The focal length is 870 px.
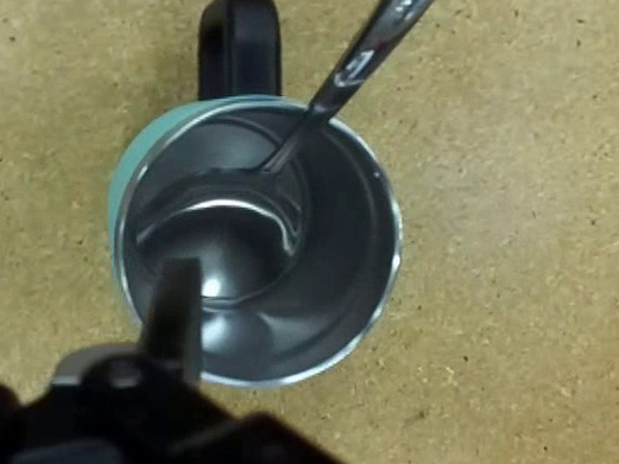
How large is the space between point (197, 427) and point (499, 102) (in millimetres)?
321

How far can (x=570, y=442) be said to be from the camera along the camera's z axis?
0.426m

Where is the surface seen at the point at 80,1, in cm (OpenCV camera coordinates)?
(-9.3, -9.3, 34.5)

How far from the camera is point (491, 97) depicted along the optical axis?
39.4 centimetres

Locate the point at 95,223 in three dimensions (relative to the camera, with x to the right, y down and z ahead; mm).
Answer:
(-89, -4, 359)

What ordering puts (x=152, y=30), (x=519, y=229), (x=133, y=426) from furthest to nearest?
(x=519, y=229)
(x=152, y=30)
(x=133, y=426)

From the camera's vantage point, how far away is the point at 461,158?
0.394m

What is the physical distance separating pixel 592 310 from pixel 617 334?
1.8cm

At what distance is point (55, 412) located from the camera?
11.5cm

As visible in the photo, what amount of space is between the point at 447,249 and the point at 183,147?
0.539ft

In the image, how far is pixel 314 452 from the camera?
94 millimetres

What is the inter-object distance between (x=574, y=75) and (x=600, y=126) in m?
0.027

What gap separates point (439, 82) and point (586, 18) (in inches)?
3.05

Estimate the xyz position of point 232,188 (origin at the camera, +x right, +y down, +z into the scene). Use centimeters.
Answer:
(-2.7, -1.5, 29.8)

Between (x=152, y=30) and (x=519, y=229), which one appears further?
(x=519, y=229)

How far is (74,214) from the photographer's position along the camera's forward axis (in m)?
0.356

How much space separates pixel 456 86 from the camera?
389mm

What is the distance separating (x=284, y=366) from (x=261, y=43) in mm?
103

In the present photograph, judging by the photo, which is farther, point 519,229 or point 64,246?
point 519,229

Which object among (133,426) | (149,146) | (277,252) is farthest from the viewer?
(277,252)

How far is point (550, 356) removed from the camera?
41.8 cm

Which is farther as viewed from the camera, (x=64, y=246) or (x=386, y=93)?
(x=386, y=93)

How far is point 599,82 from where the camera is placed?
1.332 feet
